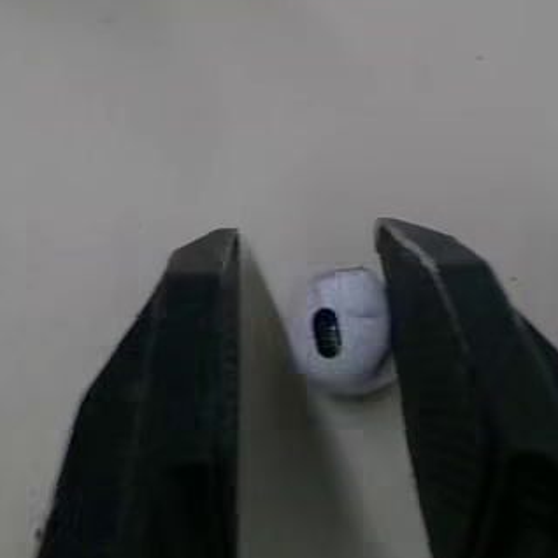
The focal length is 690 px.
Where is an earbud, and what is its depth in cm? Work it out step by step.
Location: (343, 329)
Edges: (329, 270), (347, 395)
Size in the image = sqrt((347 - 329)**2 + (395 - 270)**2) = 126 px
True size ~ 1.7 cm
Distance = focal length * true size / size in the image = 690 * 1.7 / 126 = 9.3 cm
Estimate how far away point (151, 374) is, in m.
0.068
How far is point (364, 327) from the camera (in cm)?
9.2
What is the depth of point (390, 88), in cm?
11.7
